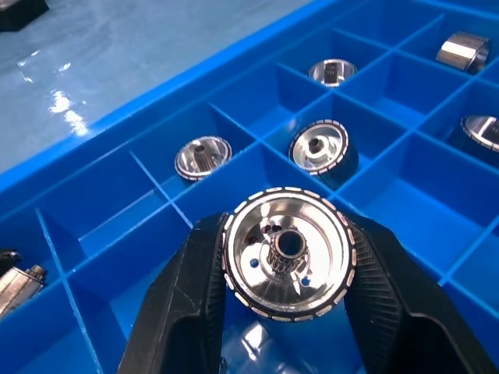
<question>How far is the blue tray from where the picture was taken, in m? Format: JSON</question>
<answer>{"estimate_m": 0.182}</answer>
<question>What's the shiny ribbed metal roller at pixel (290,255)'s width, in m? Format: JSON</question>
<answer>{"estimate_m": 0.034}</answer>
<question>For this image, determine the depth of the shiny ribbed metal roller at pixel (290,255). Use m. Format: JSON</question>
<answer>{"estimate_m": 0.084}</answer>
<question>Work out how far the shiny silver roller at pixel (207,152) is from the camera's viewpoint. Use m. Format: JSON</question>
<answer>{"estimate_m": 0.179}</answer>
